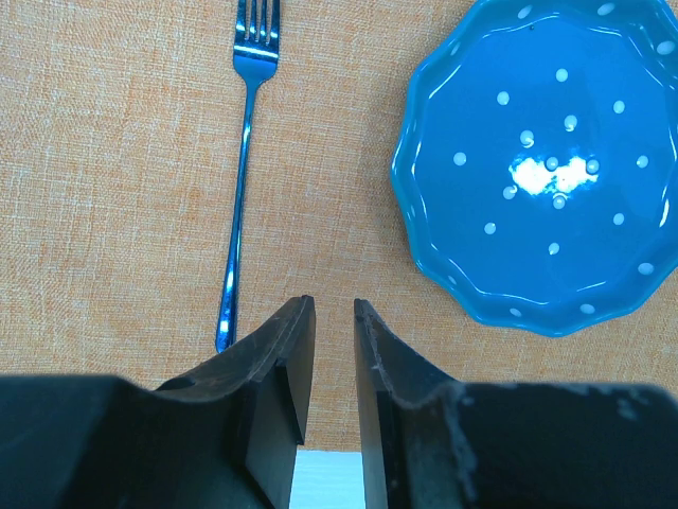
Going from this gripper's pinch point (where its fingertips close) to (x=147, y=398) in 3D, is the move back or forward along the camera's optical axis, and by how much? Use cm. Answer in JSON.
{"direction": "back", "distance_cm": 11.1}

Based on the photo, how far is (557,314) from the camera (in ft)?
0.834

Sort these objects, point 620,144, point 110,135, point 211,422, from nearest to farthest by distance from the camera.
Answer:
point 211,422, point 110,135, point 620,144

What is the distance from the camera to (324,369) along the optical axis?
25.8 centimetres

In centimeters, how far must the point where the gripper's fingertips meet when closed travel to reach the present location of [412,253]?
9.3

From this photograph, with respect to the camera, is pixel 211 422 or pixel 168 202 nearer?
pixel 211 422

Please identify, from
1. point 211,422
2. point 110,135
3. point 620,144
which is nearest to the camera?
point 211,422

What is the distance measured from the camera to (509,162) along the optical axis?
9.54 inches

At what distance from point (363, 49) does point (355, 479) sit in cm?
26.7

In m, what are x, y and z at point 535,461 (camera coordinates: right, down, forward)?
(0.014, 0.015, 0.030)

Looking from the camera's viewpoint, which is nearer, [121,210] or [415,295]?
[121,210]

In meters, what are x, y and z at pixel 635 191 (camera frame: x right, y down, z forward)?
(0.179, -0.041, 0.252)

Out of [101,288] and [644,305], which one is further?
[644,305]

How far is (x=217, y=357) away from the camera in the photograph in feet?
0.293

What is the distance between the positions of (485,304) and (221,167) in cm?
17.2

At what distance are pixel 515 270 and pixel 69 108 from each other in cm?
26.8

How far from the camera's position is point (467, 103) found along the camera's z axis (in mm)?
234

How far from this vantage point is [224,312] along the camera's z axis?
9.54 inches

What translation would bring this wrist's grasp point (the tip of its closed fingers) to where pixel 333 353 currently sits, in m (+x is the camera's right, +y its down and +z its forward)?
(-0.002, 0.042, 0.107)

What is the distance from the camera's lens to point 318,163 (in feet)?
0.773

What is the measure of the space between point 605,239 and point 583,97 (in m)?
0.087

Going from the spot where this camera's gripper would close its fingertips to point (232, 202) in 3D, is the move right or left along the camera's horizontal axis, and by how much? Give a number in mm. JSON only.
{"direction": "left", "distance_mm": 58}

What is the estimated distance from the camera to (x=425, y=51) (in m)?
0.231

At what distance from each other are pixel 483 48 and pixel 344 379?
210mm

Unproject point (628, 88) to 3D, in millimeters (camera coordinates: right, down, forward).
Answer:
(168, -100, 241)

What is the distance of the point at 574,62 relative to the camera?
236 millimetres

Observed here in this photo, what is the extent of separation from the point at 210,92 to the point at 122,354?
6.17 inches
